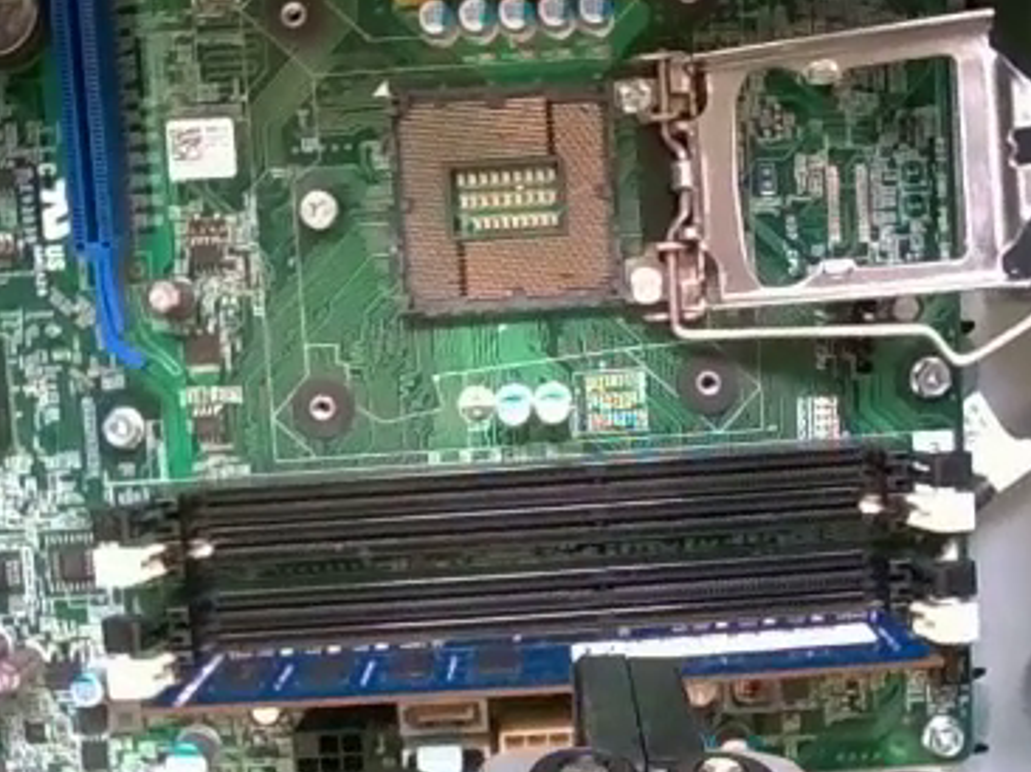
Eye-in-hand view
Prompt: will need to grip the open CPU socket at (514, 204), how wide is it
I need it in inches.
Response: Looks like 1.6 inches.

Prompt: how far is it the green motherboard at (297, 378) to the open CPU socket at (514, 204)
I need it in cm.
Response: Straight line: 5.4 centimeters.

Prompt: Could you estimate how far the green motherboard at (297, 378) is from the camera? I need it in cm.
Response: Maybe 21.5 centimeters.

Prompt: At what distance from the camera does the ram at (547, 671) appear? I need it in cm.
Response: I'd estimate 19.5 centimeters.

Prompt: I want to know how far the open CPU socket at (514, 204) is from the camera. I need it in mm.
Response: Around 212 millimeters.

